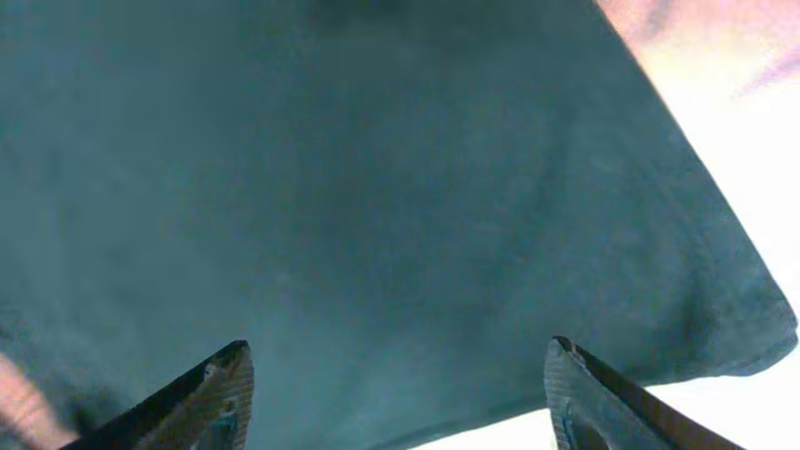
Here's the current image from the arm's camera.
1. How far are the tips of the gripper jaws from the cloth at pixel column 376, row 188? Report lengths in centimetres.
about 12.8 cm
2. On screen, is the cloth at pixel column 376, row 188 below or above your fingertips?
above
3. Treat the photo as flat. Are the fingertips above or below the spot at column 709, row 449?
above
